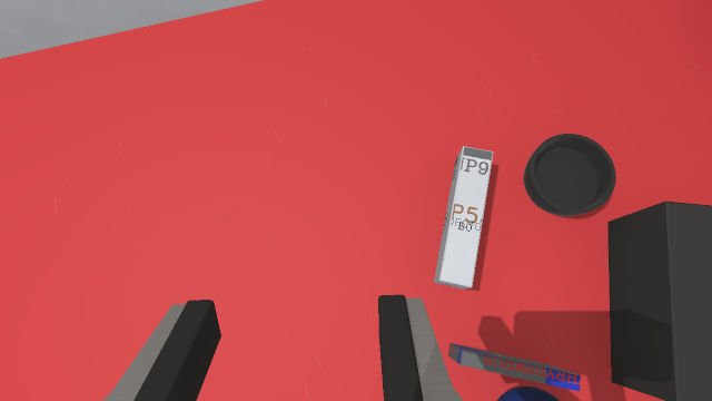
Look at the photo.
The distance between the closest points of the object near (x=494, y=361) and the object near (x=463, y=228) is 33 mm.
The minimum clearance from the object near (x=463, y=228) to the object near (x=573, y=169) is 25 mm.
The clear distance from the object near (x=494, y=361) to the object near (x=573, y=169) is 89 mm.
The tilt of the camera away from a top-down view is 14 deg.
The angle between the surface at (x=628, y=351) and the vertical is 0 deg.
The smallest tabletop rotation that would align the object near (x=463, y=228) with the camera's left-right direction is 77 deg.
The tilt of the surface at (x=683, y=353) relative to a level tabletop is 0 deg.
